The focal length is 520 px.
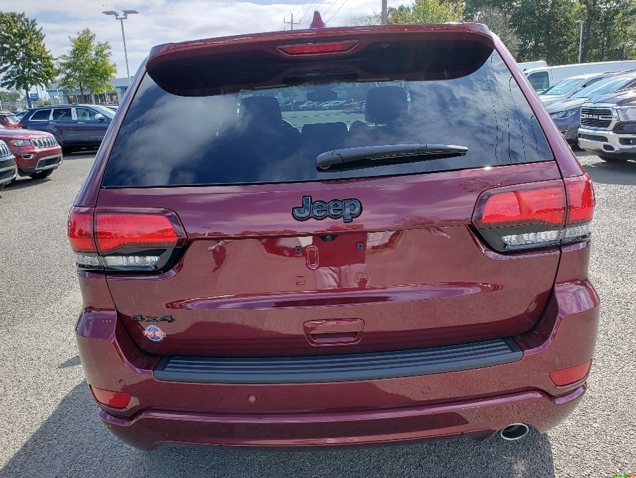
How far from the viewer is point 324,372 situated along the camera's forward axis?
1.78m

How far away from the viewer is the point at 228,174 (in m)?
1.82

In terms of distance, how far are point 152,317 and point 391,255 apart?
88cm

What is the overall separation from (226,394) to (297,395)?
25 cm

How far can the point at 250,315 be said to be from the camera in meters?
1.83

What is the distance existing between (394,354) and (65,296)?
3.99 m

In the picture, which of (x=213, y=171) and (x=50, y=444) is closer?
(x=213, y=171)

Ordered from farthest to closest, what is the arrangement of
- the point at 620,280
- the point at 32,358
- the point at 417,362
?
the point at 620,280 > the point at 32,358 > the point at 417,362

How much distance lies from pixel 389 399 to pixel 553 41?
71752 mm

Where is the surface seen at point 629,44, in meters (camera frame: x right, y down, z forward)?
(35.76, -22.30, 59.60)

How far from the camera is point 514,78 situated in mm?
2040

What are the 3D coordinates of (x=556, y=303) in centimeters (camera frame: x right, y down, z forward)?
(84, 23, 184)

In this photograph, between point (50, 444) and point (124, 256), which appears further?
point (50, 444)

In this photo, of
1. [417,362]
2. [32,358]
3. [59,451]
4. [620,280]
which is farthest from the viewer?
[620,280]

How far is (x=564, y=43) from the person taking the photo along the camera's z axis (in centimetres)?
6285

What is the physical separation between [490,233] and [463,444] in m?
1.28

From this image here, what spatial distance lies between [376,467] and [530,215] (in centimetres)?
137

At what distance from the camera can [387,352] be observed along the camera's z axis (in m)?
1.85

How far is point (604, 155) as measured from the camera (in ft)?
32.2

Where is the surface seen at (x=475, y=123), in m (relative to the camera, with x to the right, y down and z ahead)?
(0.57, -0.42, 1.89)

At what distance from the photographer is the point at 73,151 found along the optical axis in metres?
20.1

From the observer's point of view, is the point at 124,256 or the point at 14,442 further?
the point at 14,442

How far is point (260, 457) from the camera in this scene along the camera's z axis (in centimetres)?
253
